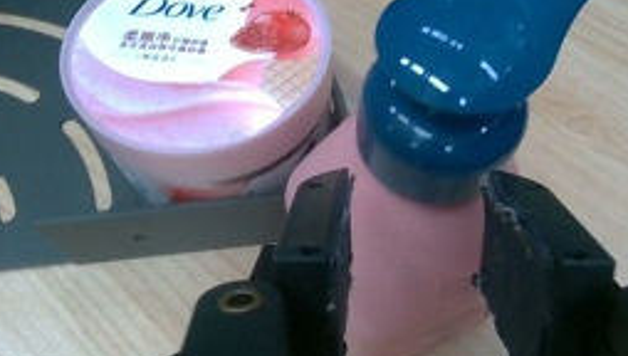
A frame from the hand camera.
The spot at (110, 181) is at a depth of 25.5 centimeters.
For the spot at (347, 95) versus the spot at (456, 152), the deeper object is the spot at (347, 95).
From the viewpoint of this photo, the spot at (609, 114) is 26.7 centimeters away.
The distance between the lens and the spot at (11, 270) is 23.6 centimeters.
The distance between the lens and the spot at (592, 33) is 29.5 centimeters.
A straight line from the spot at (347, 95) to the spot at (609, 114) would be 13.7 centimeters long.
From the lens, the spot at (451, 344) is about 21.3 centimeters away.
